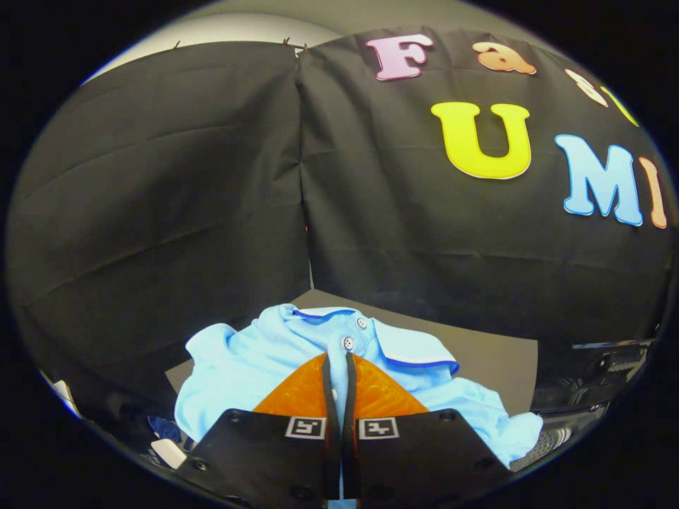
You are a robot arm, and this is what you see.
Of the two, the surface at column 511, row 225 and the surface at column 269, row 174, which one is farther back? surface at column 269, row 174
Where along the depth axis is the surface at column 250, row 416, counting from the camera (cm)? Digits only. 5.8
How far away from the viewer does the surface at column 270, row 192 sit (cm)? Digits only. 70.2
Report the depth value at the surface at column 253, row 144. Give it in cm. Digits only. 64.1
